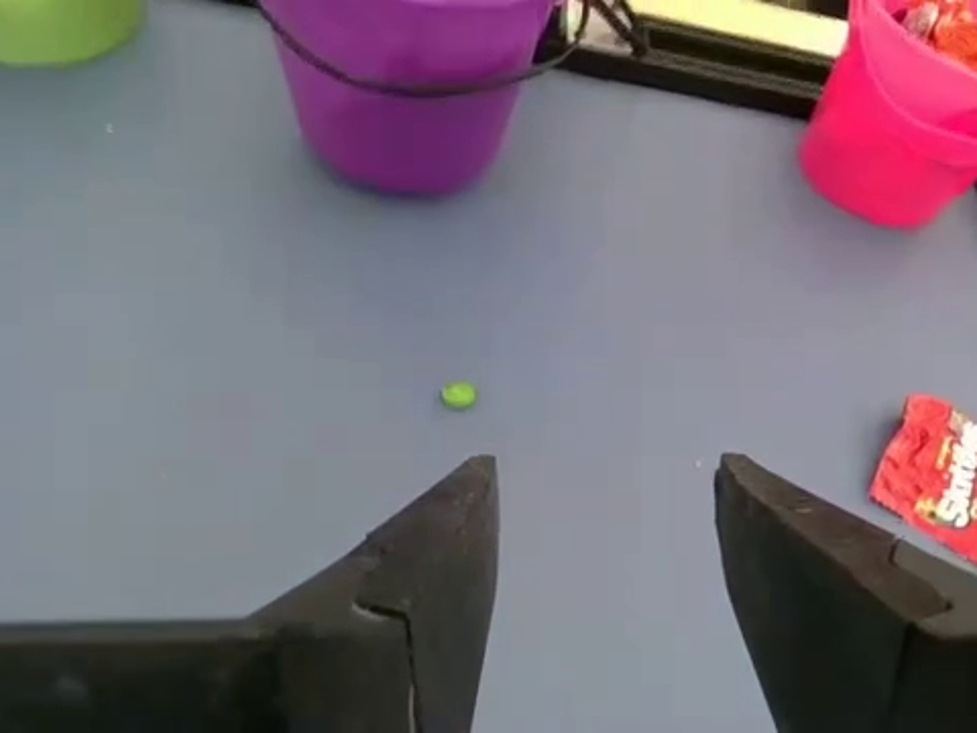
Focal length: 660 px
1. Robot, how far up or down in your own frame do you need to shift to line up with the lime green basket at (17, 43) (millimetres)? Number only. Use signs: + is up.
98
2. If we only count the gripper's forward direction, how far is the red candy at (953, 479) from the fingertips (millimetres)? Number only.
193
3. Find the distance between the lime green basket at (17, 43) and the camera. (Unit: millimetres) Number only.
362
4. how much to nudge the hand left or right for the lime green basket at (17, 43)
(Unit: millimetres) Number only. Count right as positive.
-305
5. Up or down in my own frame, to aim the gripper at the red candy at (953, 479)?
down
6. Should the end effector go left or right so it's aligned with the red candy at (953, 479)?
right
